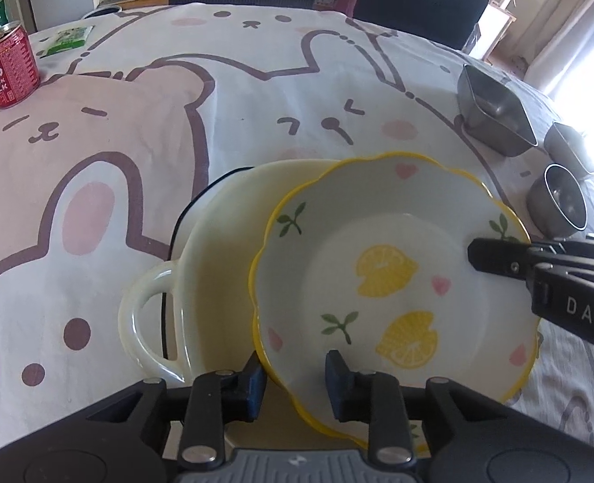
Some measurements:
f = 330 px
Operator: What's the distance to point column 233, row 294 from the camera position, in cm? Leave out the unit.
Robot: 15.5
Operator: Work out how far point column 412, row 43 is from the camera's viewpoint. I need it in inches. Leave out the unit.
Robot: 18.4
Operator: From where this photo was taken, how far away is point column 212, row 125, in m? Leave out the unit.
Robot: 0.273
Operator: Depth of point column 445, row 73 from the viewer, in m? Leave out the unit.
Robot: 0.441
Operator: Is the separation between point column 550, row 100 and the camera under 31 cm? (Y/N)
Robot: N
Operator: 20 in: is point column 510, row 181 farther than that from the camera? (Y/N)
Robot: N
